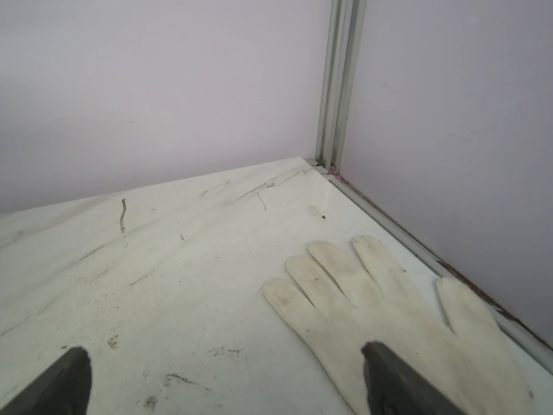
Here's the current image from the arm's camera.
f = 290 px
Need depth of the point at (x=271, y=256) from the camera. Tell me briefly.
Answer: Around 0.294 metres.
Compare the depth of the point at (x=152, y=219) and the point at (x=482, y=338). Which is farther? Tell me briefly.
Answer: The point at (x=152, y=219), I'd say.
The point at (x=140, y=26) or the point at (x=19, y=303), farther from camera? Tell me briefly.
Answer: Probably the point at (x=140, y=26).
